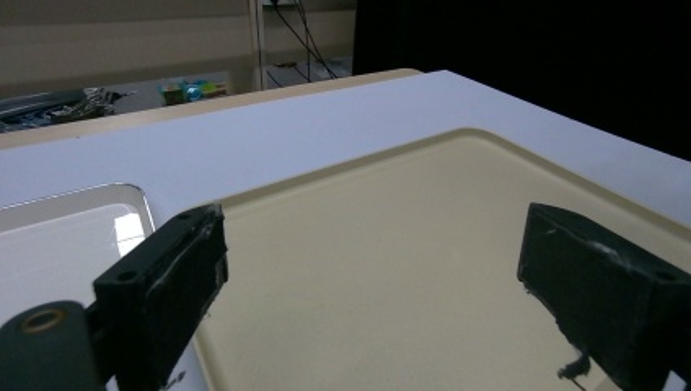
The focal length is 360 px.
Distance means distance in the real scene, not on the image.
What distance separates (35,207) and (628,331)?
1.207 ft

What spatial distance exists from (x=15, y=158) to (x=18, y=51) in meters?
1.343

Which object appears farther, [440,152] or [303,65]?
[303,65]

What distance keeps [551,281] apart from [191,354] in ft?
0.634

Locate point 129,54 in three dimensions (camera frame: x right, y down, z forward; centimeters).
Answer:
(-88.6, -57.9, 143.8)

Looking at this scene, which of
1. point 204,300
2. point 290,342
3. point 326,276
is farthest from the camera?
point 326,276

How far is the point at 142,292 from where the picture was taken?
2.39 inches

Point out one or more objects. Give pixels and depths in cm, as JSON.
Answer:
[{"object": "beige tray", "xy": [391, 245], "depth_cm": 28.6}, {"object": "white dish", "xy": [57, 245], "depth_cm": 26.0}]

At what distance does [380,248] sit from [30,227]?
10.79 inches

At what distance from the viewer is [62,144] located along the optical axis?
0.371 meters

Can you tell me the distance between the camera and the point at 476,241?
29.6cm

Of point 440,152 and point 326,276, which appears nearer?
point 326,276

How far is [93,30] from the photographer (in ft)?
4.378

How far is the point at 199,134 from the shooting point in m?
0.408

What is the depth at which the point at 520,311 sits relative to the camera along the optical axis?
24.2 cm

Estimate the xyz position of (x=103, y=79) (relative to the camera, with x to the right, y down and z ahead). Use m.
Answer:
(-0.995, -0.480, 1.441)

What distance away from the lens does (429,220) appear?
1.027 ft

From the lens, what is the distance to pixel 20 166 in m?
0.333
